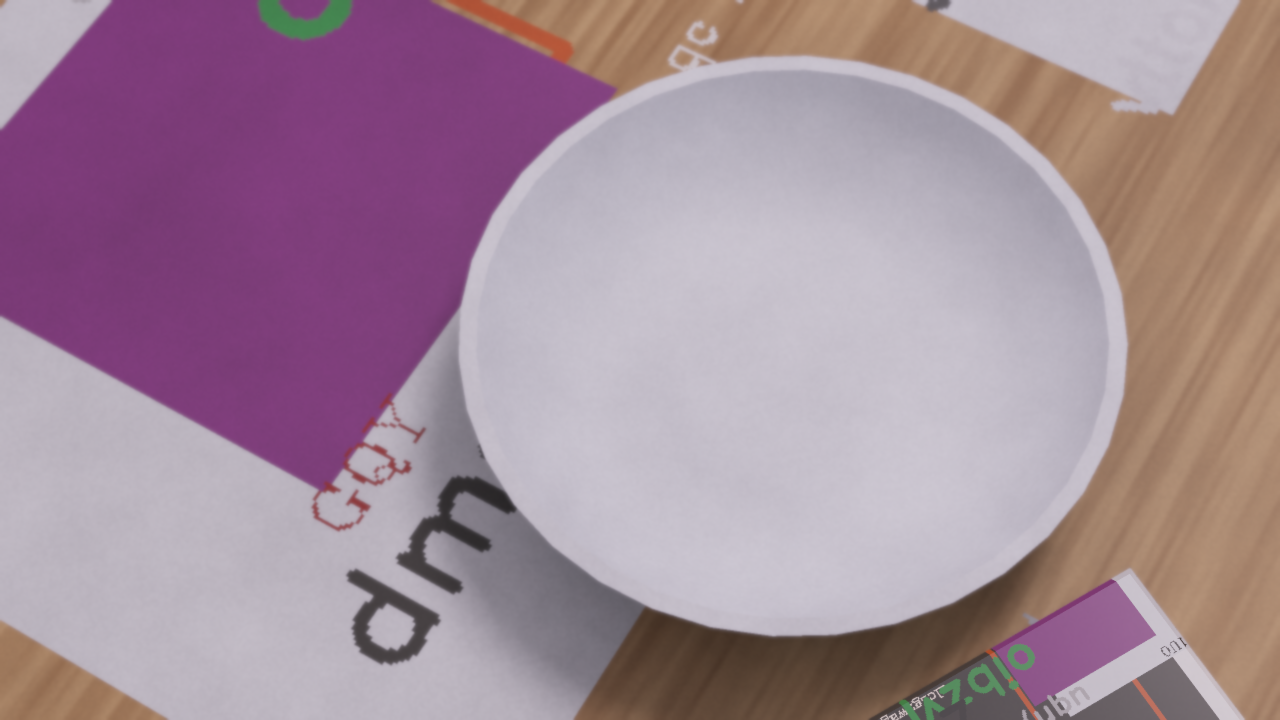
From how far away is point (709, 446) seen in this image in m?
0.412

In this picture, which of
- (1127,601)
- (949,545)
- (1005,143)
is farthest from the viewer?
(1005,143)

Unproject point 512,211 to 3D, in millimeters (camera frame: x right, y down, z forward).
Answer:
(-22, -26, 416)

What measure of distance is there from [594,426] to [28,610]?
0.102 meters

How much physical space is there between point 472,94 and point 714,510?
0.101m

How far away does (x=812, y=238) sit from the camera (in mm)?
432

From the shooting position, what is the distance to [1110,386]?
395 mm

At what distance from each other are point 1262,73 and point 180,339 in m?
0.209

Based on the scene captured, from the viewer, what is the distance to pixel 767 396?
416 mm

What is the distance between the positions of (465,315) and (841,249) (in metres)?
0.072

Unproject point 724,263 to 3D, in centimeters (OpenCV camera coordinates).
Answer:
(1.5, -1.7, 43.0)

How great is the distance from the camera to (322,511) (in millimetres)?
413

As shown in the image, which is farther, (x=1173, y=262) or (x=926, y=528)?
(x=1173, y=262)

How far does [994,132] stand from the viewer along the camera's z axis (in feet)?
1.378

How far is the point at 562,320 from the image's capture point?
0.420m

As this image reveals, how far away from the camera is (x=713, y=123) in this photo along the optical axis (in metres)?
0.432
